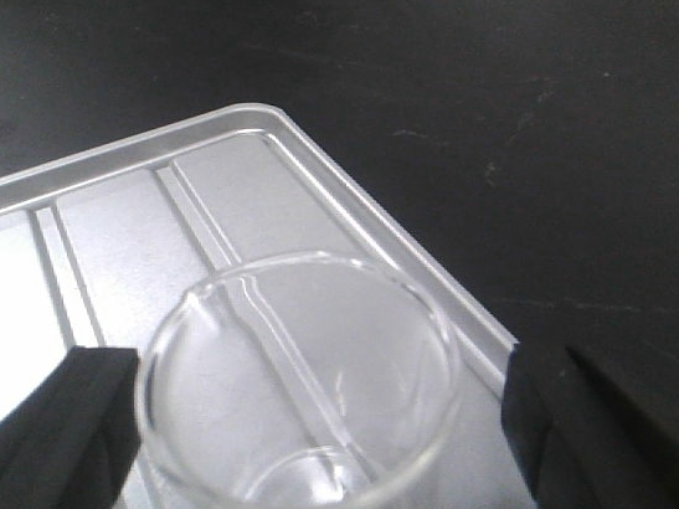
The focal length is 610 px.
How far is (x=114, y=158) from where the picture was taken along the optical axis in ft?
0.729

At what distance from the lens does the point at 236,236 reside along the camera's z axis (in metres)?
0.197

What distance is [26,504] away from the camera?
0.070 meters

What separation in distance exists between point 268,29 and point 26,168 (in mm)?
151

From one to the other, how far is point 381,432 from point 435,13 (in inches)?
10.52

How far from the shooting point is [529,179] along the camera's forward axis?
22.3 centimetres

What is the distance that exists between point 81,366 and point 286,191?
0.125 m

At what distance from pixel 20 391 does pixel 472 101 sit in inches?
7.98

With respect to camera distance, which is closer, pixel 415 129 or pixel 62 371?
pixel 62 371

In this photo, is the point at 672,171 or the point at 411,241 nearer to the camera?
the point at 411,241

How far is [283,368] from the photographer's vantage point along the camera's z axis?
0.165 meters

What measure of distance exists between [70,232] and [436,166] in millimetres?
130

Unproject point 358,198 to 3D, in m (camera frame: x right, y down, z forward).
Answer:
(0.006, -0.019, 0.209)

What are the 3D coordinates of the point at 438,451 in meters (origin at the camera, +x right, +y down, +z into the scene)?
(0.022, 0.044, 0.142)

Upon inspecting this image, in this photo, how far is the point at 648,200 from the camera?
0.213m

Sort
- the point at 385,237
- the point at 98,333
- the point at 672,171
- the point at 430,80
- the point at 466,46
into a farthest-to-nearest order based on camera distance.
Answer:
the point at 466,46, the point at 430,80, the point at 672,171, the point at 385,237, the point at 98,333

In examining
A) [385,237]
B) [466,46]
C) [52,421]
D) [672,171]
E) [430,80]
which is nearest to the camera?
[52,421]

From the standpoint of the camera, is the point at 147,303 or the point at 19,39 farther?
the point at 19,39

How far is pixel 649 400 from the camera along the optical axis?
3.45 inches

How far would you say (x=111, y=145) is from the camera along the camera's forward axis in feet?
0.728

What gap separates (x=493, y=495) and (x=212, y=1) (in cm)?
31.7

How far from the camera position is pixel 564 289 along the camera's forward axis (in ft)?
0.604

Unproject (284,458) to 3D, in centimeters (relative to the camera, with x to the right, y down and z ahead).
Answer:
(-1.2, 4.4, 13.5)
